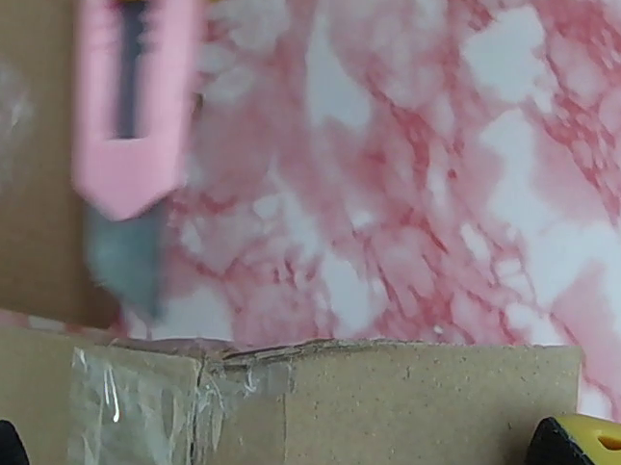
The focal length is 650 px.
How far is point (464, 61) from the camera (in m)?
0.291
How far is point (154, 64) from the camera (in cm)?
13.0
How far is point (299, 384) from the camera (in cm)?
10.9
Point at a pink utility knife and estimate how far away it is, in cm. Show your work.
Pixel: (137, 50)
Edges: (106, 287), (143, 1)
Span in the image = √((143 - 106)² + (287 - 1)²) = 288 px
True span ≈ 6.1 cm
Distance = focal length × true span / span in the image = 650 × 6.1 / 288 = 13.8 cm
